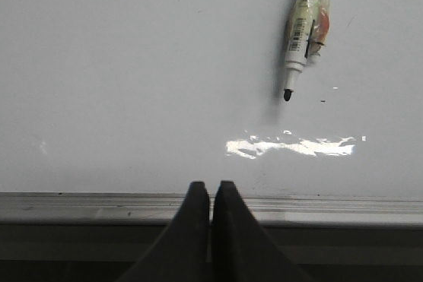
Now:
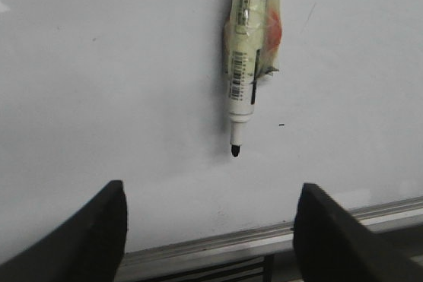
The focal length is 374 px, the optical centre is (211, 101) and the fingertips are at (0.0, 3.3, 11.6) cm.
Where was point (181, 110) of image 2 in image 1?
[247, 72]
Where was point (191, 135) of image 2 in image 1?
[251, 94]
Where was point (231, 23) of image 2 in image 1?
[297, 3]
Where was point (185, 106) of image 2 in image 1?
[250, 70]
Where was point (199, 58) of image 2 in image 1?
[267, 37]
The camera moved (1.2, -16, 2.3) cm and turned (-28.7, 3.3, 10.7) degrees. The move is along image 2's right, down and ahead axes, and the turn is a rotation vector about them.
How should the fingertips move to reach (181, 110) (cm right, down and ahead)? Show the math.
Same point in image 1: (247, 72)
Lens distortion: small
With the camera's turn undone = (247, 72) rotated by (28.7, -3.3, -10.7) degrees = (203, -147)
Parallax in y = -147 - 110 = -257 px
Pixels from centre = -147 - 101 = -248 px
Depth = (focal length * move down - pixels from centre * move ahead) / parallax = (374 * (-16) - (-248) * 2.3) / (-257) = (-5984 - (-570.4)) / (-257) = -5413.6 / (-257) = 21.1 cm
Right of the camera = (x - centre x) * depth / focal length = (181 - 211) * 21.1 / 374 = -1.7 cm
Down from the camera = (y - centre y) * depth / focal length = (110 - 101) * 21.1 / 374 = 0.5 cm
From the fingertips = (right, down, depth) - fingertips = (-1.7, 0.5, 21.1) - (0.0, 3.3, 11.6) = (-1.7, -2.8, 9.5) cm
Between the fingers? no
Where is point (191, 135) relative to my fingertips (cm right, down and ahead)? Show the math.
Same point in image 1: (251, 94)
Lens distortion: small
With the camera's turn undone = (251, 94) rotated by (28.7, -3.3, -10.7) degrees = (212, -118)
Parallax in y = -118 - 135 = -253 px
Pixels from centre = -118 - 101 = -219 px
Depth = (focal length * move down - pixels from centre * move ahead) / parallax = (374 * (-16) - (-219) * 2.3) / (-253) = (-5984 - (-503.7)) / (-253) = -5480.3 / (-253) = 21.7 cm
Right of the camera = (x - centre x) * depth / focal length = (191 - 211) * 21.7 / 374 = -1.2 cm
Down from the camera = (y - centre y) * depth / focal length = (135 - 101) * 21.7 / 374 = 2.0 cm
From the fingertips = (right, down, depth) - fingertips = (-1.2, 2.0, 21.7) - (0.0, 3.3, 11.6) = (-1.2, -1.3, 10.1) cm
Between the fingers? no
